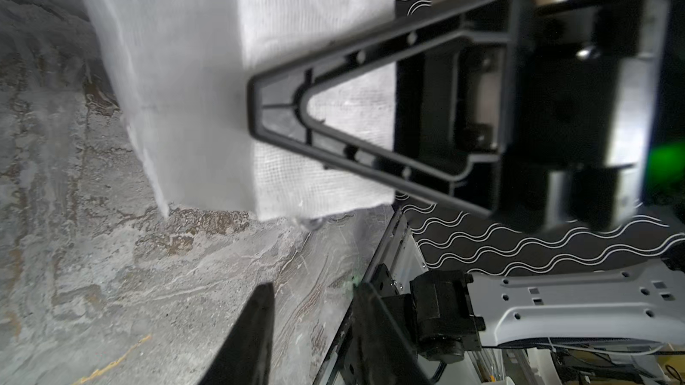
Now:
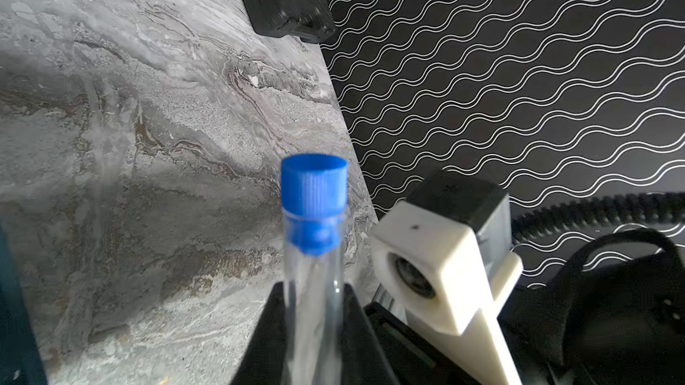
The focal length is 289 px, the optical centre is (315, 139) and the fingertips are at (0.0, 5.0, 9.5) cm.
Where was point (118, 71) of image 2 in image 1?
[56, 29]
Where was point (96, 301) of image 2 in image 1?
[58, 263]
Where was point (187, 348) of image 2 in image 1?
[171, 304]
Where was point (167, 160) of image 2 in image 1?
[127, 121]
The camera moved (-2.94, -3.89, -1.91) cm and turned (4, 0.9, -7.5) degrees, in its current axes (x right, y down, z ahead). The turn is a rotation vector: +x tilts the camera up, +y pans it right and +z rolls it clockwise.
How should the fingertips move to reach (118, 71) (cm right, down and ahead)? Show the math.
Same point in image 1: (56, 29)
Lens distortion: small
With the camera's turn undone = (56, 29) rotated by (-4, -0.9, 7.5) degrees = (70, 18)
Disparity in y = 18 − 71 = -53 px
Pixels from centre = 18 − 139 = -121 px
Depth = (focal length × move down − pixels from centre × move ahead) / disparity = (289 × (-3.89) − (-121) × (-1.91)) / (-53) = (-1124.21 − 231.11) / (-53) = -1355.32 / (-53) = 25.6 cm
Right of the camera ≈ -17.5 cm
Down from the camera ≈ -5.5 cm
Offset = (right, down, depth) − fingertips = (-17.5, -5.5, 25.6) − (0.0, 5.0, 9.5) = (-17.5, -10.5, 16.1) cm
Would closing now pinch that exact spot? no
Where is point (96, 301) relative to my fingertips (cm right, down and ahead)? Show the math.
Same point in image 1: (58, 263)
Lens distortion: small
With the camera's turn undone = (58, 263) rotated by (-4, -0.9, 7.5) degrees = (26, 253)
Disparity in x = 26 − 96 = -70 px
Pixels from centre = 26 − 315 = -289 px
Depth = (focal length × move right − pixels from centre × move ahead) / disparity = (289 × (-2.94) − (-289) × (-1.91)) / (-70) = (-849.66 − 551.99) / (-70) = -1401.65 / (-70) = 20.0 cm
Right of the camera ≈ -15.2 cm
Down from the camera ≈ 10.6 cm
Offset = (right, down, depth) − fingertips = (-15.2, 10.6, 20.0) − (0.0, 5.0, 9.5) = (-15.2, 5.6, 10.5) cm
Would closing now pinch that exact spot? no
